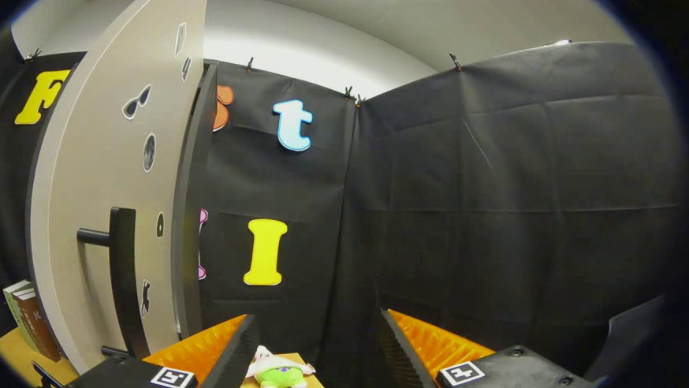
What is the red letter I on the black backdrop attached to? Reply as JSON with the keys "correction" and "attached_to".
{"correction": "The letter I is yellow, not red.", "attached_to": "black backdrop"}

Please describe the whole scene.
A pale door-like panel with a dark handle and several small stickers stands on the left, in front of black sheets hung up with clips. Colourful letters are fixed to the sheets, and some books stand at the lower left. Two orange and black gripper fingers reach in from the bottom, with a small green item between them.

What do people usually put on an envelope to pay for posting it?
A postage stamp

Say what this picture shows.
A gripper with orange fingers faces a pale panel with a dark handle and a black backdrop decorated with bright letters.

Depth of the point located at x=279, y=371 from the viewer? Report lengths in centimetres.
53.1cm, roughly.

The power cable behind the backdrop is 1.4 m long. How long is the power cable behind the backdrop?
1.4 m

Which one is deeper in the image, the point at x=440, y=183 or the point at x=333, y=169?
It's the point at x=333, y=169.

